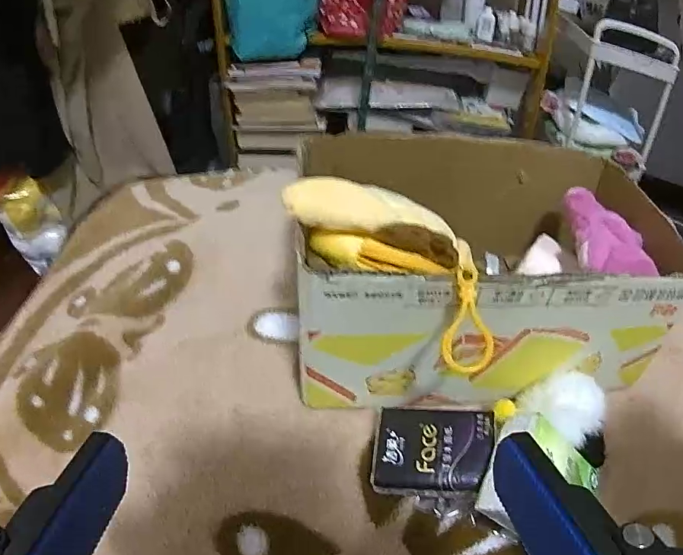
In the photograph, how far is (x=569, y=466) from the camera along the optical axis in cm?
20.9

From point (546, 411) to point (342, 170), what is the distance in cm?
20.6

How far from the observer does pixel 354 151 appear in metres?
0.32

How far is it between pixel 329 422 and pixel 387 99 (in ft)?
2.83

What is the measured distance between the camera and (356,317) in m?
0.22

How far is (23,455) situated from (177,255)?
0.20 meters

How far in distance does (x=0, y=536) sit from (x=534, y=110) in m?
1.09

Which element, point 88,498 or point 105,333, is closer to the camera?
point 88,498

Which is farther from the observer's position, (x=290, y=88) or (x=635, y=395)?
(x=290, y=88)

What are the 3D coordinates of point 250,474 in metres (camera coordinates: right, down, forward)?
(-0.050, 0.110, 0.244)

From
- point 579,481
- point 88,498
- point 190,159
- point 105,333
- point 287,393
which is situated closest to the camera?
point 88,498

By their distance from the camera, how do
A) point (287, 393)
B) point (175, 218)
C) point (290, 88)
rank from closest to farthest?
point (287, 393) → point (175, 218) → point (290, 88)

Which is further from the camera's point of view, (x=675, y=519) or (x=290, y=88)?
(x=290, y=88)

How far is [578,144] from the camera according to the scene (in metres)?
0.83

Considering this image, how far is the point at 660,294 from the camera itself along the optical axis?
0.741 ft

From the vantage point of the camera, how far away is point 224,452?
0.830 ft

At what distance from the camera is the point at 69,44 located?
28.30 inches

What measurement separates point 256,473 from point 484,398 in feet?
0.48

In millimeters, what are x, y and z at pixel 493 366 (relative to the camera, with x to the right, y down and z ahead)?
(88, 50, 258)

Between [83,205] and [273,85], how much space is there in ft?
1.66

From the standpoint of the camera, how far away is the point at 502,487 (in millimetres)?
102

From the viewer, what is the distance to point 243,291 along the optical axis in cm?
35.1

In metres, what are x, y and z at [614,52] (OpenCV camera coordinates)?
(0.494, -0.408, 0.669)
